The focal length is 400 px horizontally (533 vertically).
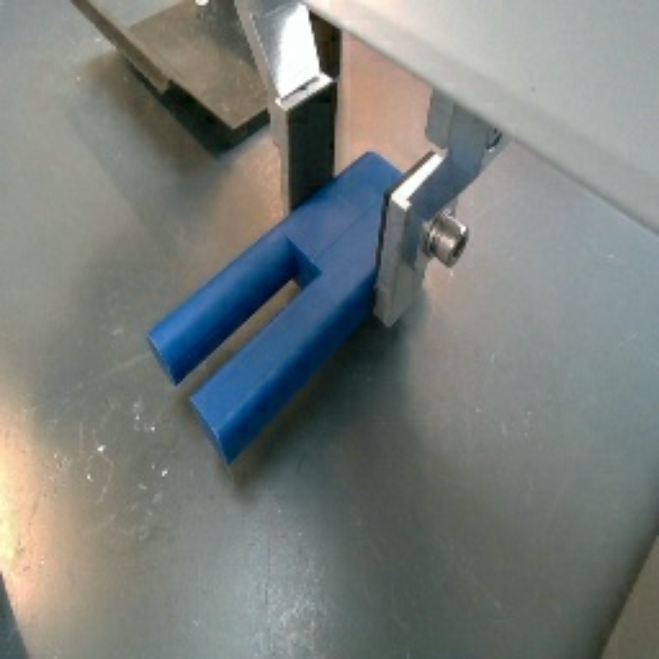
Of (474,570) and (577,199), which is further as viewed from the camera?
(577,199)

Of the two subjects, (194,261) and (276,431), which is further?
(194,261)

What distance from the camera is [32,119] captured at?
224mm

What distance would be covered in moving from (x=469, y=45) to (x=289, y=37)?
83 mm

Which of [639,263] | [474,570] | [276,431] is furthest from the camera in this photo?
[639,263]

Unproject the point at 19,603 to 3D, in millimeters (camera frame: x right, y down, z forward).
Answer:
(-86, 58, 114)

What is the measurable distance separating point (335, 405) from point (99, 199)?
0.461 ft

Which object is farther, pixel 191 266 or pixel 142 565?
pixel 191 266

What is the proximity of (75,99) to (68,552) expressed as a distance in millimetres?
201

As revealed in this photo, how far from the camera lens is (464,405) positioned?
0.453ft

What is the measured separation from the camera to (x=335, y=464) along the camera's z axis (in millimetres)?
130

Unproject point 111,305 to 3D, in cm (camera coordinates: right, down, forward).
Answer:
(-8.5, -0.8, 16.2)

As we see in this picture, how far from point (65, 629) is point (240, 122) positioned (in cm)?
17.3

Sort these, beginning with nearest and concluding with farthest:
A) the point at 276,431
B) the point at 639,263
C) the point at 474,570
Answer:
the point at 474,570 < the point at 276,431 < the point at 639,263

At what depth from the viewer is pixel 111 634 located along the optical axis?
0.110 metres

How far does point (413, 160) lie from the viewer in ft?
0.650

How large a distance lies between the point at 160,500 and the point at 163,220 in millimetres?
100

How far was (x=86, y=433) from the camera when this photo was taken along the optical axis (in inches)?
5.40

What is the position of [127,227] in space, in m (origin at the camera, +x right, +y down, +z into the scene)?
(-0.088, -0.036, 0.182)

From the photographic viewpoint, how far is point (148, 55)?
0.177m

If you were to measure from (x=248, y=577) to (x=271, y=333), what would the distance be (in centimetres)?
5.4

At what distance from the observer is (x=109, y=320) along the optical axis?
0.159m

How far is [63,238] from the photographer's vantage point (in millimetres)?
181
